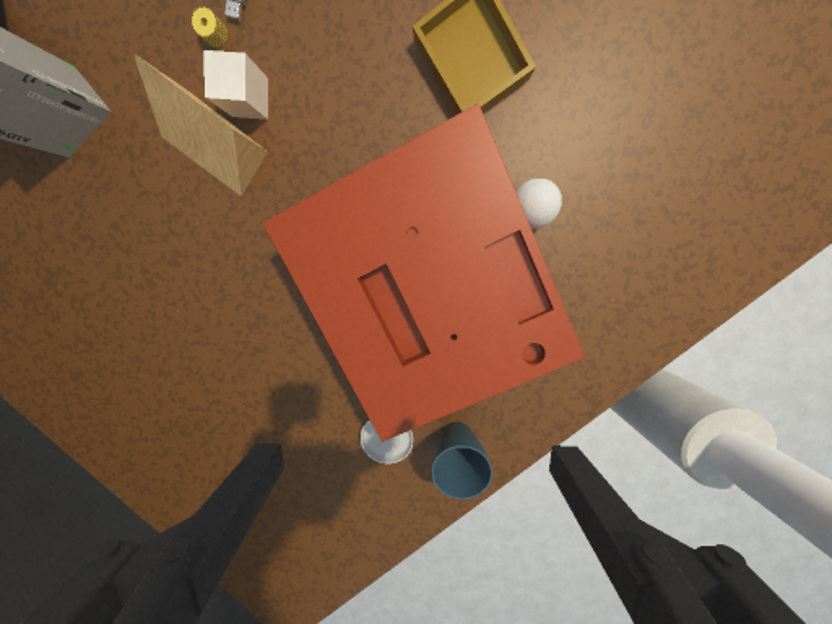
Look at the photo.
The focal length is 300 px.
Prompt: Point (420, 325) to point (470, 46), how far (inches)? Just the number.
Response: 10

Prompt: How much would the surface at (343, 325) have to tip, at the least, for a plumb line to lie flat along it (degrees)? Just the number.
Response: 90

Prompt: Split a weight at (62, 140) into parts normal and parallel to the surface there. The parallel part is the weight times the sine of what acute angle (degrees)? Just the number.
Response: 90

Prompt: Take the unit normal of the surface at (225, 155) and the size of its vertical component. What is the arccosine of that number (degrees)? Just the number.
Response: 45

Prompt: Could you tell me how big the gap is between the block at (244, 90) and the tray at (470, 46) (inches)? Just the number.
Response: 6

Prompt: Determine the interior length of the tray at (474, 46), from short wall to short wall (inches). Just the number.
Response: 3

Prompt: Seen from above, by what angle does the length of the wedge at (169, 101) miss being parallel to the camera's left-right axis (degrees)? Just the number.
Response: 37

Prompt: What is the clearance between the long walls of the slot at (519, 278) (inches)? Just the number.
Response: 1

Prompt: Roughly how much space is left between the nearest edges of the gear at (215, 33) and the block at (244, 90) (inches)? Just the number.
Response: 1

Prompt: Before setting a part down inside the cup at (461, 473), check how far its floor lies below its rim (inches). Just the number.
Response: 2

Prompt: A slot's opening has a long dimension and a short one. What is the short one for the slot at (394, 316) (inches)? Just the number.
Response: 1

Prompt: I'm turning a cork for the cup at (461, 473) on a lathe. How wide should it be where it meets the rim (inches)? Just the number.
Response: 2

